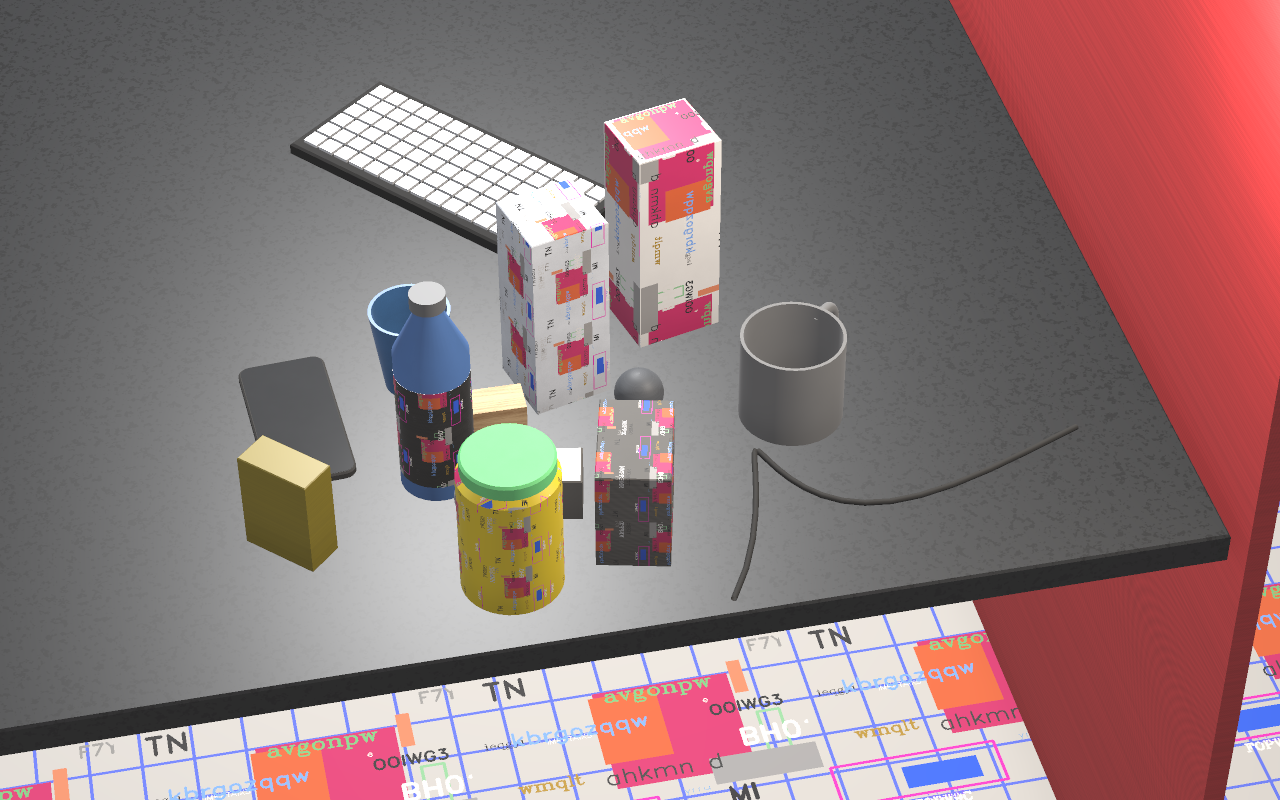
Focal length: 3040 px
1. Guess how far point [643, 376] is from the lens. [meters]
2.58 m
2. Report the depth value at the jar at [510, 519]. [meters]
2.35 m
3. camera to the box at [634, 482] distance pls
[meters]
2.41 m
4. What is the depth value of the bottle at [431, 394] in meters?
2.45 m
